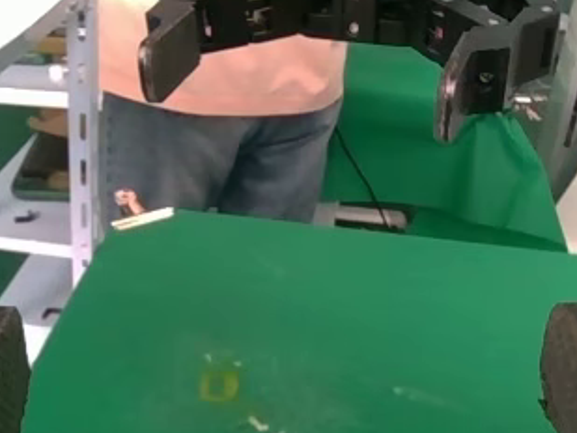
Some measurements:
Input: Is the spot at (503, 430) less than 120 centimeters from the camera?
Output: yes
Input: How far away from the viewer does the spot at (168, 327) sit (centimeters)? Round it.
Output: about 73 centimeters
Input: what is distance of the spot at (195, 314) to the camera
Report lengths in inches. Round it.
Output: about 30 inches
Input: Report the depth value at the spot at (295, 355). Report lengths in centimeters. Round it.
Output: about 72 centimeters
